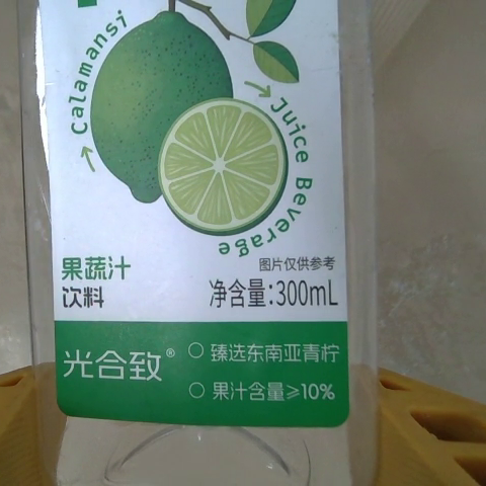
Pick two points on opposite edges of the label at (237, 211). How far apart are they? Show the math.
True span ≈ 5.1 cm
Endpoints: (52, 218), (343, 208)
Span in the image = sqrt((343 - 52)^2 + (218 - 208)^2) = 291 px
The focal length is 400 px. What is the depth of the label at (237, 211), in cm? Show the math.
Depth = focal length * true span / span in the image = 400 * 5.1 / 291 = 7.0 cm
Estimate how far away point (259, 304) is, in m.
0.068
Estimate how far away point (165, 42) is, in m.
0.068
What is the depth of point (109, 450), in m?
0.076
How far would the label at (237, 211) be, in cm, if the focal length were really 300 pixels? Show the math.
Depth = focal length * true span / span in the image = 300 * 5.1 / 291 = 5.3 cm
